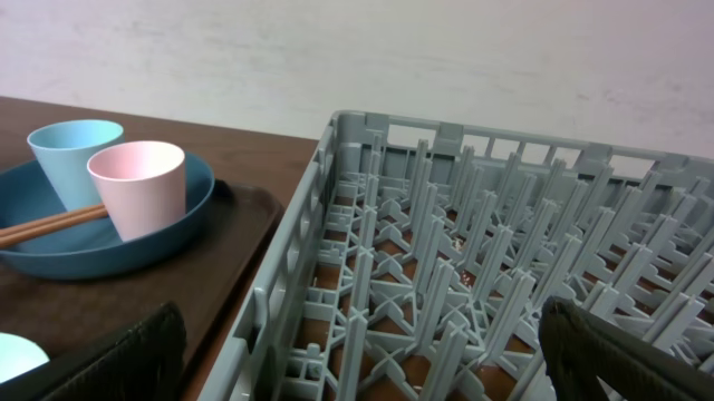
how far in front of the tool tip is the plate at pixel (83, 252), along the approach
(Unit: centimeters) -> 15.2cm
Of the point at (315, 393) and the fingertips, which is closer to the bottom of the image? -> the point at (315, 393)
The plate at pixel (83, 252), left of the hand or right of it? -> left
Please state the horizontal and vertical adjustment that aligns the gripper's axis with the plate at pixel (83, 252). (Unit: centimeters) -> 20.2cm to the left, 7.5cm down
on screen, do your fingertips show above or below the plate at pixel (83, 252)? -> below
